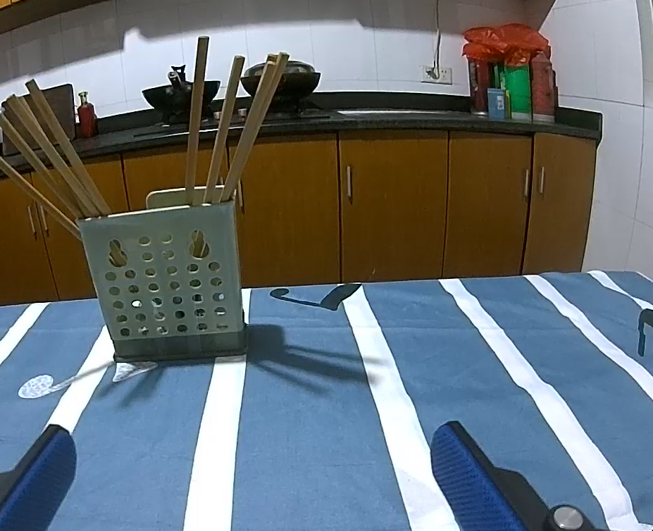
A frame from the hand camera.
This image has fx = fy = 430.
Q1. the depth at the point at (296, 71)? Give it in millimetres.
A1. 1516 millimetres

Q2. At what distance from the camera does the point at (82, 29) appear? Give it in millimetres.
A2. 1618 millimetres

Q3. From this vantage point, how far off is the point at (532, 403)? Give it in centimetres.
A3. 31.3 centimetres

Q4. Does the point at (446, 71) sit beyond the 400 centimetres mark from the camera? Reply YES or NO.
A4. NO

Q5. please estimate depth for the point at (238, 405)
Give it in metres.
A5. 0.314 metres

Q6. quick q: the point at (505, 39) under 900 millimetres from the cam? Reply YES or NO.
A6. NO

